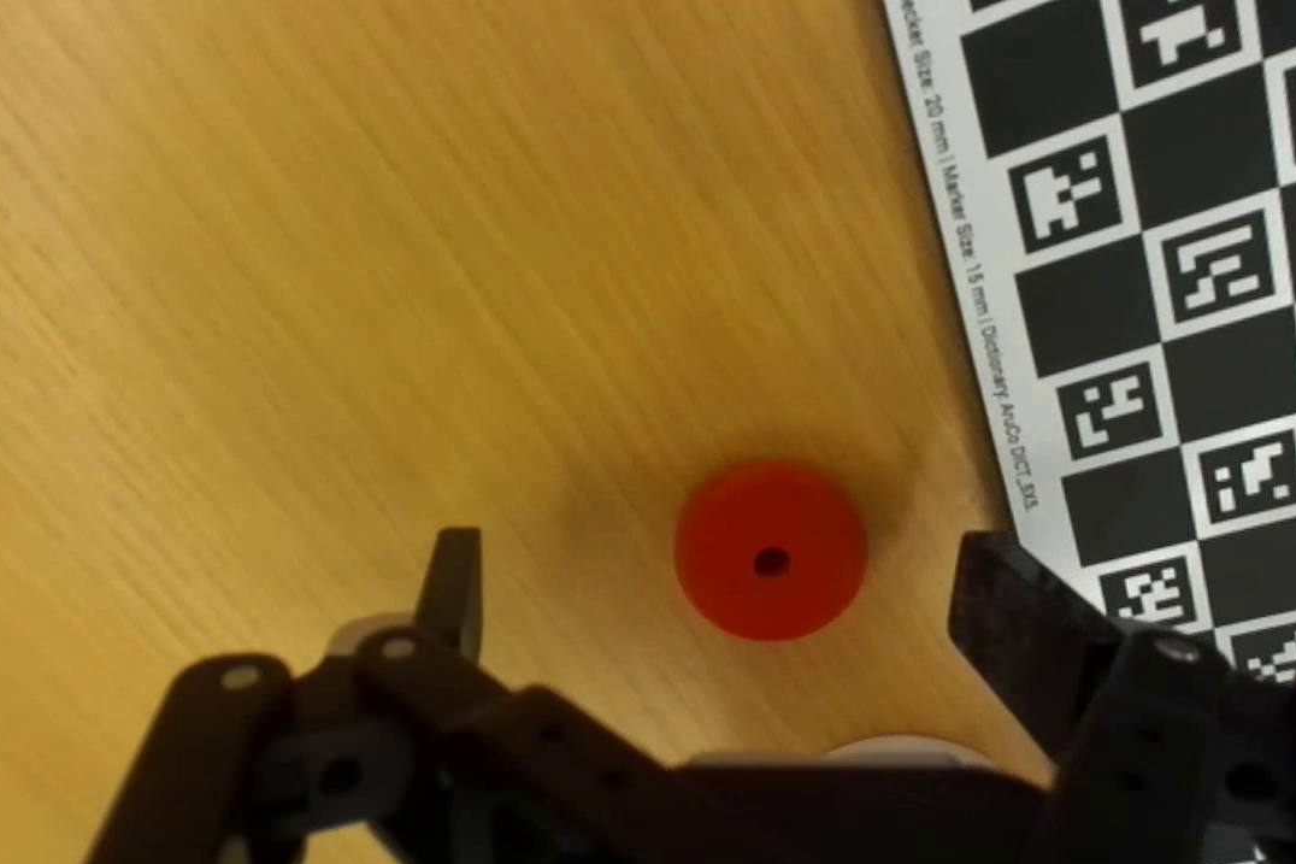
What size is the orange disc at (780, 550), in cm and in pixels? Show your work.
Physical size ≈ 3.7 cm
Edge pixels: (675, 550), (867, 550)
Apparent size = 867 − 675 = 192 px
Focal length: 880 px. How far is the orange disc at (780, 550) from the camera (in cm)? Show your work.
Distance from the camera = focal length × physical size / apparent size = 880 × 3.7 / 192 = 17.0 cm
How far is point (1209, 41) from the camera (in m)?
0.136
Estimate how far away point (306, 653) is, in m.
0.199
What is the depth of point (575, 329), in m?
0.169
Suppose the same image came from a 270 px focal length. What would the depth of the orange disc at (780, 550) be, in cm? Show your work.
Distance from the camera = focal length × physical size / apparent size = 270 × 3.7 / 192 = 5.2 cm
